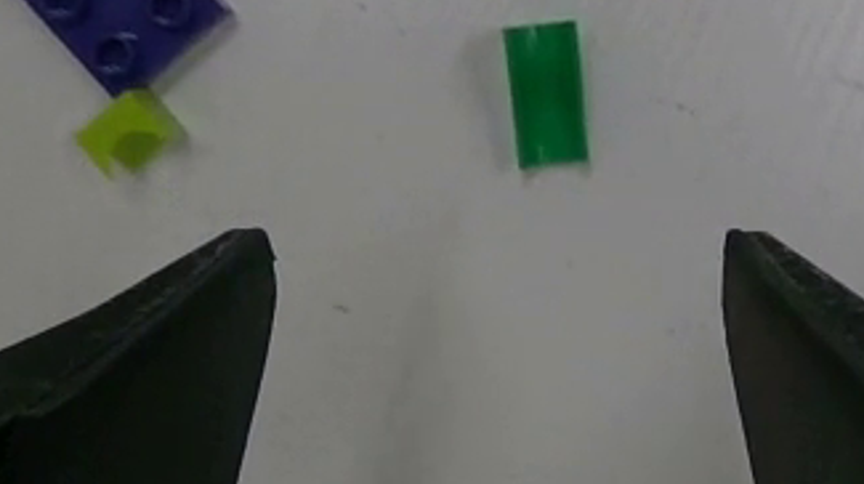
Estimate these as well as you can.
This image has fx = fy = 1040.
Q1. An arrow drawn on the photo from the tiny lime brick near x=131, y=131 to the small bright green brick near x=543, y=94 points which way horizontally, right or left?
A1. right

Q2. Seen from the camera, to align the gripper with the tiny lime brick near x=131, y=131, should I move the tiny lime brick near x=131, y=131 left or right?
A2. right

